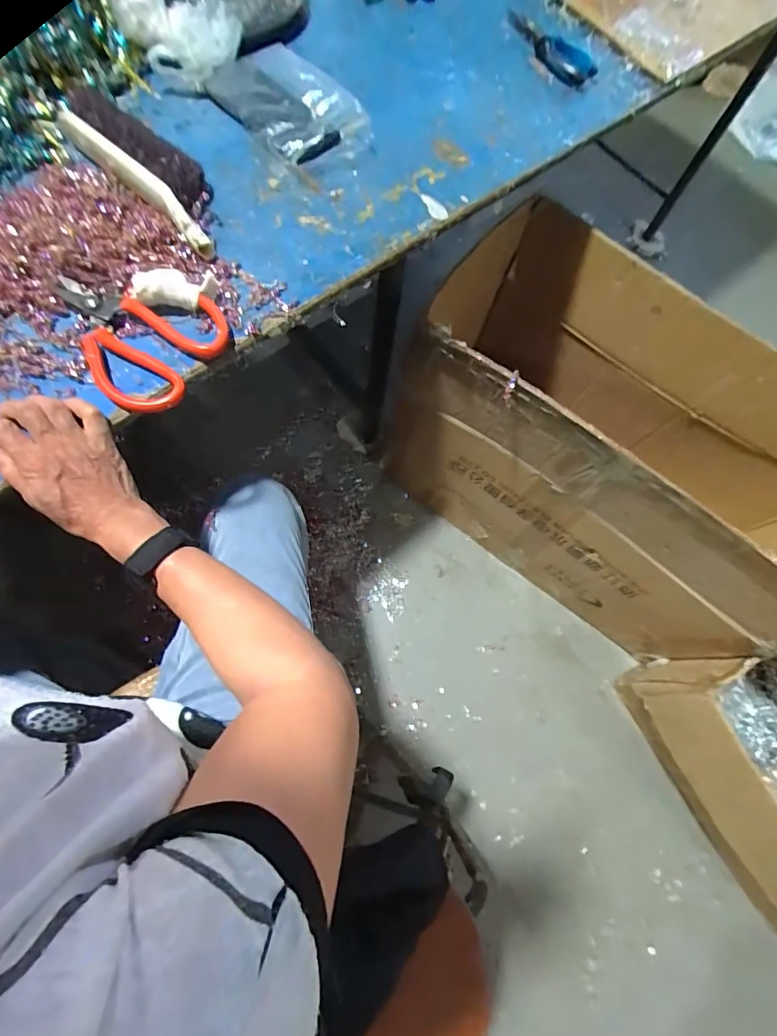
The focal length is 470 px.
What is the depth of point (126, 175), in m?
0.493
